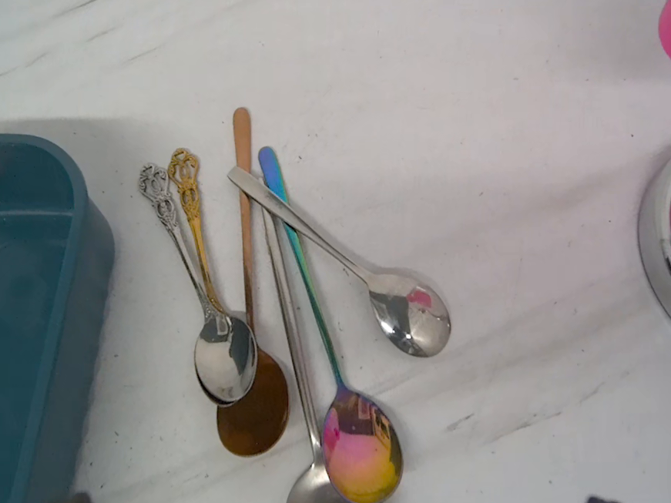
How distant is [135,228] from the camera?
1.095 ft

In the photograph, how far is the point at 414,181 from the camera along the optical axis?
331mm

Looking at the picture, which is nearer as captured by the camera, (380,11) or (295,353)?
(295,353)

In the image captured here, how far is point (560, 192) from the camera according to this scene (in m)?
0.322

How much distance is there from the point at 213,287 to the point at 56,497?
12.4 centimetres

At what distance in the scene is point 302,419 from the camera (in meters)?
0.286

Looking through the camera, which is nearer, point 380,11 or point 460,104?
point 460,104

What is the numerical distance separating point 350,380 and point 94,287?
0.151 metres

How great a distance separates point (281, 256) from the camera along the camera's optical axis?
1.035ft

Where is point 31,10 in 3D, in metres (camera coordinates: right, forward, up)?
(-0.243, 0.408, 0.180)

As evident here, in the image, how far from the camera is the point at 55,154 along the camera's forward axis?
27.9 centimetres

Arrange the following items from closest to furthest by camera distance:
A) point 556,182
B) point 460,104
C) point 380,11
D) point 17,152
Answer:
point 17,152 → point 556,182 → point 460,104 → point 380,11

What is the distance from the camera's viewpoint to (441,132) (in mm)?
342

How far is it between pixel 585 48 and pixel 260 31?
0.234 m

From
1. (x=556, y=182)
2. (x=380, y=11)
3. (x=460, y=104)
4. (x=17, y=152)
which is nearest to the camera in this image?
(x=17, y=152)

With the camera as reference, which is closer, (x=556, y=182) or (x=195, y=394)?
(x=195, y=394)

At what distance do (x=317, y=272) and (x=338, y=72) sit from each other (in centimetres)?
14.1

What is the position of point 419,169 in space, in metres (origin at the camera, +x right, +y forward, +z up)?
(0.054, 0.334, 0.050)

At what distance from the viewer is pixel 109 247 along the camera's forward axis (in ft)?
1.012

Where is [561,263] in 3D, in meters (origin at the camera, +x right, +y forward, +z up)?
(0.133, 0.306, -0.006)

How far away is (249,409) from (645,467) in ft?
0.670

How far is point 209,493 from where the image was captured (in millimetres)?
276

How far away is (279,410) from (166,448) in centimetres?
6.8
